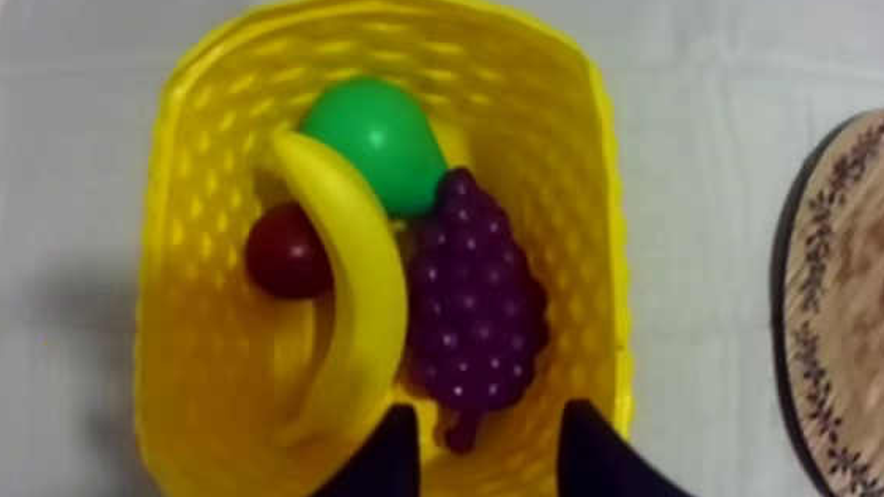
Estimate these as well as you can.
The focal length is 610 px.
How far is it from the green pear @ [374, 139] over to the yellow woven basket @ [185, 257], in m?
0.098 m

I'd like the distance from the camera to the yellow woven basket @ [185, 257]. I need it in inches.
9.3 in

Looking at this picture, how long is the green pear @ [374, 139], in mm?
68 mm

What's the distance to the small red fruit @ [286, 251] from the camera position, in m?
0.271 m

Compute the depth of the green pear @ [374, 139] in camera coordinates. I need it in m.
0.267 m

